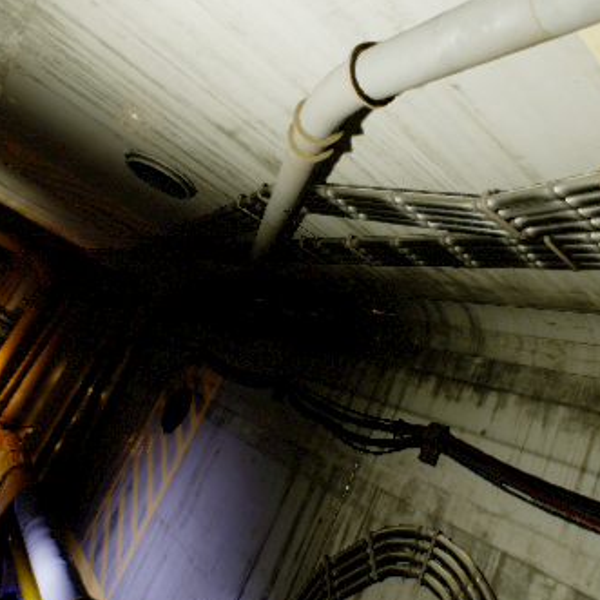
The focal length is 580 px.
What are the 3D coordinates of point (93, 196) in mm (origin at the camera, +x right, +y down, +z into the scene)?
(-3224, -1663, 9160)

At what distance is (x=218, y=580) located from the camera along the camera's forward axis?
745 cm

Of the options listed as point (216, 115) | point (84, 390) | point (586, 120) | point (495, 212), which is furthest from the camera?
point (84, 390)

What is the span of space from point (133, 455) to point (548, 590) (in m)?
8.33

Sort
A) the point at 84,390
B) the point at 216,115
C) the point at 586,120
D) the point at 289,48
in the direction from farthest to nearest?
1. the point at 84,390
2. the point at 216,115
3. the point at 289,48
4. the point at 586,120

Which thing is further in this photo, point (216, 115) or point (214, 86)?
point (216, 115)

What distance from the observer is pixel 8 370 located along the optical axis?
49.4 ft

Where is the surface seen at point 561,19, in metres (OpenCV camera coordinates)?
(0.88, -0.95, 1.83)

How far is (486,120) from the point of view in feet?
9.72

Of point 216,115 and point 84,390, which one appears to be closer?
point 216,115

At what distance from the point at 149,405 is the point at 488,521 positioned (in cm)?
807

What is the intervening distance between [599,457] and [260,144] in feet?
11.8

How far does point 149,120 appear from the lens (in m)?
5.13

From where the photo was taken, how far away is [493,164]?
331 centimetres

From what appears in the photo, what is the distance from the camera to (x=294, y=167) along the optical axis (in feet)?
13.0

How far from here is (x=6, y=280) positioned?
15416mm

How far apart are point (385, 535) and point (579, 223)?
3.72 meters

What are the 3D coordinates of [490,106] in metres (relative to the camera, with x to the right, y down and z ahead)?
(0.98, -1.00, 2.84)

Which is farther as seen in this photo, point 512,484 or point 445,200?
point 512,484

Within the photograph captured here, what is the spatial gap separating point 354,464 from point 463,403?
1.50m

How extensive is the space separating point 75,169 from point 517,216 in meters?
6.53

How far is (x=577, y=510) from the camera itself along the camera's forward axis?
4.41 meters

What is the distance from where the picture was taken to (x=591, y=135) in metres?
2.70
